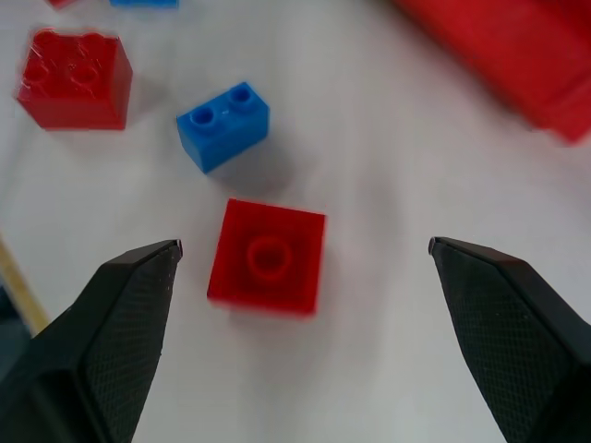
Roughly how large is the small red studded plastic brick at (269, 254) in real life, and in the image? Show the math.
Real span ≈ 3.8 cm
Edges: (260, 309), (277, 207)
Span in pixels = √((277 − 260)² + (309 − 207)²) = 103 px
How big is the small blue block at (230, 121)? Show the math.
Real span ≈ 3.8 cm
Edges: (184, 149), (264, 102)
Span in pixels = √((264 − 184)² + (149 − 102)²) = 93 px
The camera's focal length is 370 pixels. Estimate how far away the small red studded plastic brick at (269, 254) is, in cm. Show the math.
Distance from the camera = focal length × real span / span in pixels = 370 × 3.8 / 103 = 13.7 cm
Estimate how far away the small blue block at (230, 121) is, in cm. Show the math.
Distance from the camera = focal length × real span / span in pixels = 370 × 3.8 / 93 = 15.1 cm
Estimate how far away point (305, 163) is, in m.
0.160
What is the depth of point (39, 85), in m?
0.137
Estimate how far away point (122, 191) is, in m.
0.150
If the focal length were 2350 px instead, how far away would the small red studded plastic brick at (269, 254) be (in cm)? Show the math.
Distance from the camera = focal length × real span / span in pixels = 2350 × 3.8 / 103 = 86.7 cm
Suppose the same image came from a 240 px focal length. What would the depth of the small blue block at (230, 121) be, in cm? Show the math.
Distance from the camera = focal length × real span / span in pixels = 240 × 3.8 / 93 = 9.8 cm
